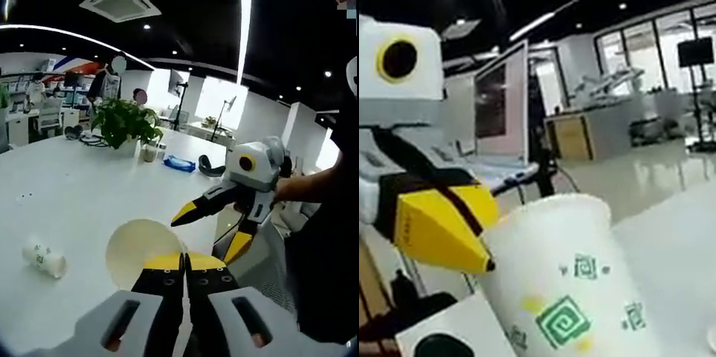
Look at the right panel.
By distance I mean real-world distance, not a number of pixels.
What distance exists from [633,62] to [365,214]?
226.01 inches

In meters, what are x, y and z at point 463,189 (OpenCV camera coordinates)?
(-0.036, 0.005, 0.182)

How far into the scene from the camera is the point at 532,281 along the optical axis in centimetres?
13.5

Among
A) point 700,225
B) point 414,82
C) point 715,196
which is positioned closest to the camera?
point 414,82

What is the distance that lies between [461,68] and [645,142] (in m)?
3.043

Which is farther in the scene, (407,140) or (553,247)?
(407,140)

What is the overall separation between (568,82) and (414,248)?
578.5 cm

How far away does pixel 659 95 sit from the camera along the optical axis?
5001 mm

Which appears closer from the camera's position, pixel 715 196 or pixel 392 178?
pixel 392 178

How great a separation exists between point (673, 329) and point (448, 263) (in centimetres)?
33.5

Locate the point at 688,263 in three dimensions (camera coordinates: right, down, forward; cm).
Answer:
(22.3, 12.4, 52.6)

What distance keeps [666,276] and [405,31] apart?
1.509 ft

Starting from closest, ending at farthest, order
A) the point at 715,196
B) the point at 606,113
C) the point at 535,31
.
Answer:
1. the point at 715,196
2. the point at 606,113
3. the point at 535,31

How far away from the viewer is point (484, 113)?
0.930 metres

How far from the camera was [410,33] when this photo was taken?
0.677 feet

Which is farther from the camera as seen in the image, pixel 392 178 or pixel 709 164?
pixel 709 164

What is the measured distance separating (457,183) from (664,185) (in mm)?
3375

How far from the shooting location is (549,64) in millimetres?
5656

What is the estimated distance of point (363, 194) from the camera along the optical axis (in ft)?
0.546

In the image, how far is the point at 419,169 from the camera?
0.692 ft

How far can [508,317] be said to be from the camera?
139 mm

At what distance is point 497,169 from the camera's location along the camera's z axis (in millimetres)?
801

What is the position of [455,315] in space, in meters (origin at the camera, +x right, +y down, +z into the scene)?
(-0.134, 0.212, 0.566)
